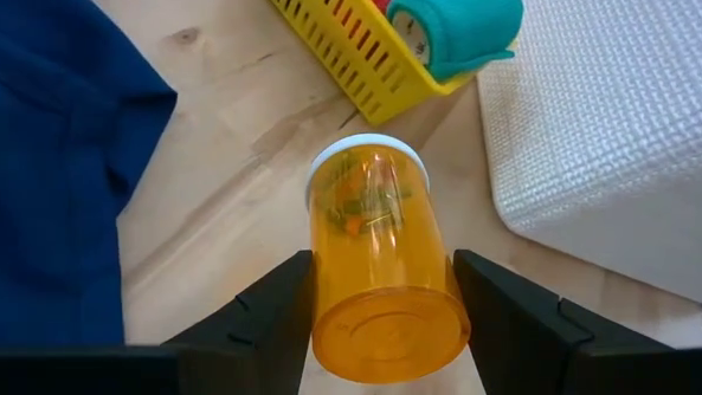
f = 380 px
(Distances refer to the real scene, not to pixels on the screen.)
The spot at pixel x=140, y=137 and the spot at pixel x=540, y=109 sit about 9 inches from each other.
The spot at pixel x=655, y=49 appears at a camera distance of 7 inches.
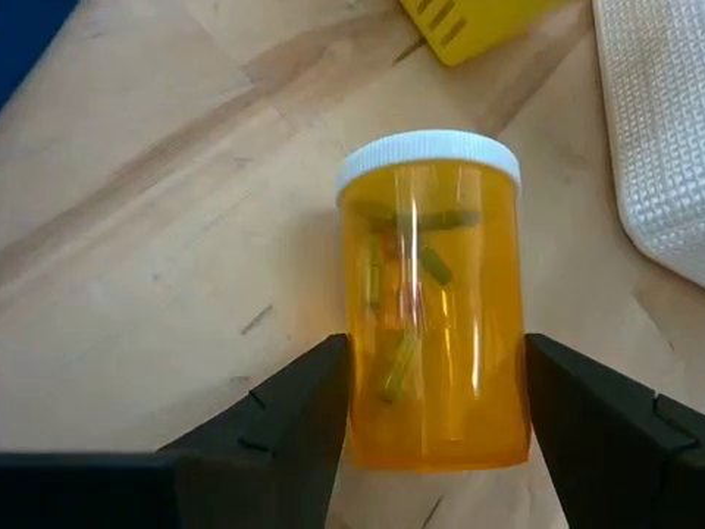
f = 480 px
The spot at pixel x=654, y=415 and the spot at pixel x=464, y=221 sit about 2 inches from each other.
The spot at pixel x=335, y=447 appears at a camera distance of 4 inches.
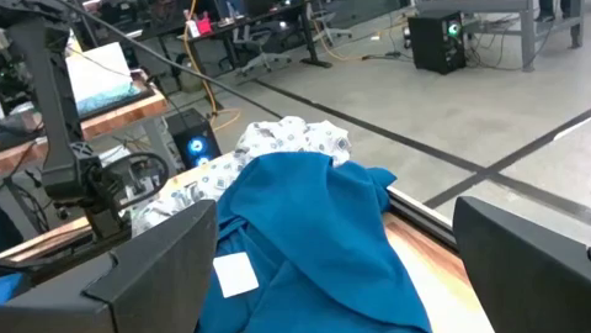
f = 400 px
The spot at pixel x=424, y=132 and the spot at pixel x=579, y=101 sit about 37 inches from each other.
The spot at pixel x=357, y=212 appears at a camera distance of 20 inches.
